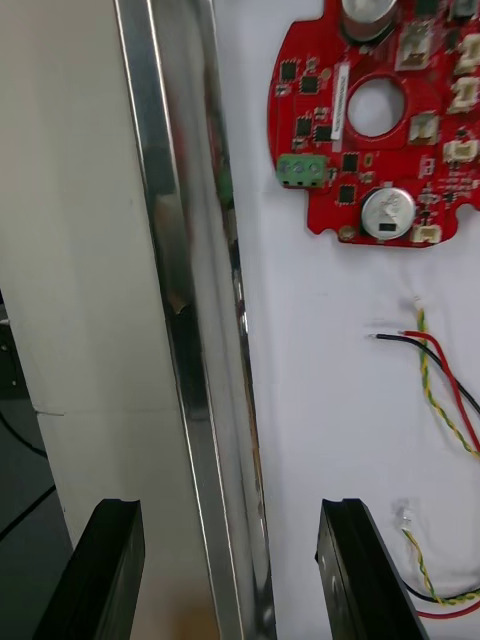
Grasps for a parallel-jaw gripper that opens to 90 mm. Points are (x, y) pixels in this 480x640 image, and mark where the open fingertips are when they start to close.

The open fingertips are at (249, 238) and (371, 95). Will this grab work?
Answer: No

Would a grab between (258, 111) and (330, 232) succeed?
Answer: No

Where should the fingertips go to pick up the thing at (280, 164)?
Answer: [[286, 241], [317, 93]]

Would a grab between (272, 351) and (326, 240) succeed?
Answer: No

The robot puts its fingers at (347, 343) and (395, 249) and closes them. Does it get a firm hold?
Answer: No

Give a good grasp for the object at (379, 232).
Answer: [[362, 265], [411, 156]]

